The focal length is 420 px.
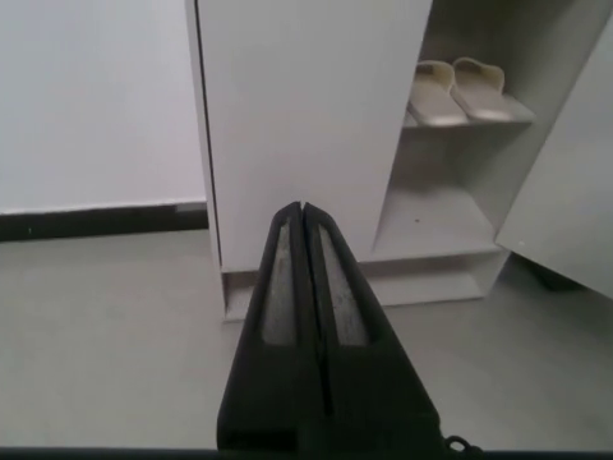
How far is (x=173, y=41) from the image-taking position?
66.7 cm

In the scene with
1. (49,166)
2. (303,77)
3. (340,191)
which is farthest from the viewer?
(49,166)

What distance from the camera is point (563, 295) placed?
874 millimetres

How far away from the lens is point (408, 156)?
3.001 ft

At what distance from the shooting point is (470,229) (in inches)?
30.33

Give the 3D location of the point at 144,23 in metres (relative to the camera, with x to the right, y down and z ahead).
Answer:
(-0.255, -0.325, 0.642)

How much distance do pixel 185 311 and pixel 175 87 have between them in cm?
40.0

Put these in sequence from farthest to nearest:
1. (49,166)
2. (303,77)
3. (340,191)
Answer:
(49,166)
(340,191)
(303,77)

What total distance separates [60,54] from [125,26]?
0.118m

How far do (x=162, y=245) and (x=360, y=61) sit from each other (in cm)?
58.3

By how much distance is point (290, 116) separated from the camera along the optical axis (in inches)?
19.37

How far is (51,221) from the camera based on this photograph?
827 mm

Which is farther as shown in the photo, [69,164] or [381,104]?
[69,164]

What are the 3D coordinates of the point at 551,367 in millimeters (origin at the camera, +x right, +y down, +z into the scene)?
(416, 236, 755)

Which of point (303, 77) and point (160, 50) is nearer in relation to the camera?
point (303, 77)

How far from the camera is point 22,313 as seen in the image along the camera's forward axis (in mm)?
724

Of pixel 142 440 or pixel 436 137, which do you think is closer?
pixel 142 440

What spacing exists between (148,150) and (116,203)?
14.7 centimetres

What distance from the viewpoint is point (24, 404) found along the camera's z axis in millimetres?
609

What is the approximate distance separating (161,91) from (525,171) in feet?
1.998

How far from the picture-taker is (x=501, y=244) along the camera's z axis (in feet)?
2.414

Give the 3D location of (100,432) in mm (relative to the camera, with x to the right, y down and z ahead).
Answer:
(-306, 301, 592)

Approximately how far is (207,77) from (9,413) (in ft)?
1.920
